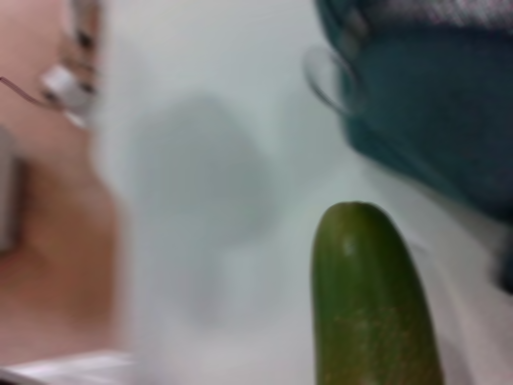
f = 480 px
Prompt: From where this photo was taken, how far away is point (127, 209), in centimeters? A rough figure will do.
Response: Approx. 30 cm.

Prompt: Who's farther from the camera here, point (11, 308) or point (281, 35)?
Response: Point (11, 308).

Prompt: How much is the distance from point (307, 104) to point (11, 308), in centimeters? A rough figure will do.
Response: Approx. 96 cm.

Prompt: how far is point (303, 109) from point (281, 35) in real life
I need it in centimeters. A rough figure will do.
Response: Approx. 7 cm.

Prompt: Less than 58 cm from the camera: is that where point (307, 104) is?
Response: Yes.

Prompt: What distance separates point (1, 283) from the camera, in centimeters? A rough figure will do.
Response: Approx. 105 cm.

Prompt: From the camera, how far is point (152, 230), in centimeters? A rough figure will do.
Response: Approx. 29 cm.

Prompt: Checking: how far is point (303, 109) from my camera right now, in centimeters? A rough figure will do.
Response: Approx. 29 cm.

